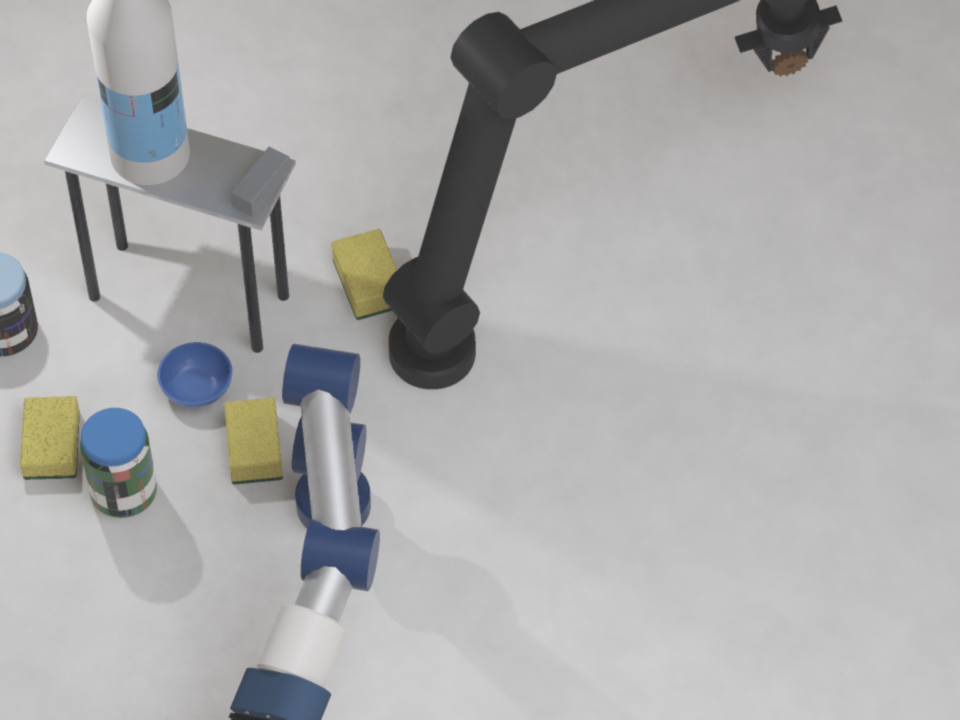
The distance between the lens and the bowl @ column 194, row 374 is 3.34 m.
The offset in depth of the surface at column 512, row 3 relative to the block @ column 260, row 181 is 0.52 m.
From the viewpoint of this photo, the sponge @ column 364, row 271 is 3.38 m away.
The z-distance from the camera to the gear @ column 789, row 63 is 3.38 m.
In this photo, of the surface at column 350, row 186 and the surface at column 330, row 666, the one closer to the camera is the surface at column 330, row 666.
The depth of the surface at column 117, row 124 is 3.09 m.
The scene depth at the surface at column 497, row 31 is 2.99 m.
